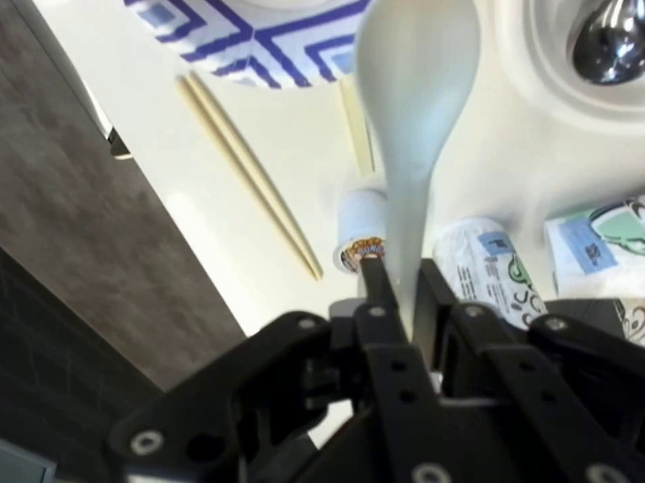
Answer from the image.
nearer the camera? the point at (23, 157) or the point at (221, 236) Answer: the point at (221, 236)
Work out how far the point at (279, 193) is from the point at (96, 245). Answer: 66.8 inches
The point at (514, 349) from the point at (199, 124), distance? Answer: 9.6 inches
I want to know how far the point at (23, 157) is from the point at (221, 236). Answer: 54.9 inches
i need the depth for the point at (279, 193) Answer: 13.8 inches
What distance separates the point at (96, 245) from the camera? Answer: 72.2 inches
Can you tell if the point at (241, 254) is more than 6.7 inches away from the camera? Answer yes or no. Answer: yes
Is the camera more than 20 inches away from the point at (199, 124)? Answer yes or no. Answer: no
